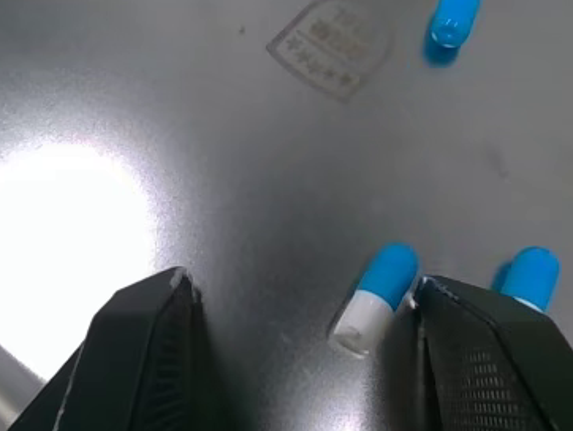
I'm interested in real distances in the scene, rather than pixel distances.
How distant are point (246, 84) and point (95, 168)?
33mm

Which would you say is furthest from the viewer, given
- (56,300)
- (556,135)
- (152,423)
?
(556,135)

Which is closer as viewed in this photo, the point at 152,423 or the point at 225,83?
the point at 152,423

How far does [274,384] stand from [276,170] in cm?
3.8

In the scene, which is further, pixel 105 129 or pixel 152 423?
pixel 105 129

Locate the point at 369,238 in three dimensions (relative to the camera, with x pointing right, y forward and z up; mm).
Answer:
(14, 109, -4)

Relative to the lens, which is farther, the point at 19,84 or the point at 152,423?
the point at 19,84

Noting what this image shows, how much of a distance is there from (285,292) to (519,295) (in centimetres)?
3.8

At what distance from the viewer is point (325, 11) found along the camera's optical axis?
128mm

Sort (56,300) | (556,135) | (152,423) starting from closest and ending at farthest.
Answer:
(152,423) → (56,300) → (556,135)

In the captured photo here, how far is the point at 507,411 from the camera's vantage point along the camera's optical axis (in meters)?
0.072

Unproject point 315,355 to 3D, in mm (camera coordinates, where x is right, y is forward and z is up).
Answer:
(5, 100, -23)

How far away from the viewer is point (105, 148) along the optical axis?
11.1 centimetres

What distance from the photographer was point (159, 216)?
107 millimetres

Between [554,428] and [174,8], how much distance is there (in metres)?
0.102

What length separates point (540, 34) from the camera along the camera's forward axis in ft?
0.428

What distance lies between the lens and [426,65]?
0.410 feet

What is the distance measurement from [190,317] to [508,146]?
0.068 m

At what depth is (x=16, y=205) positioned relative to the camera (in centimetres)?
10.6

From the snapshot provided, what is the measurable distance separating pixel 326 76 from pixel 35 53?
0.057 meters

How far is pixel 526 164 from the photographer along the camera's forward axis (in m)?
0.118

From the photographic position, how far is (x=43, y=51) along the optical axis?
118 millimetres

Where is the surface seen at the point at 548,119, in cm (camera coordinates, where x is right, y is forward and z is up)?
(5.1, 12.2, 1.8)
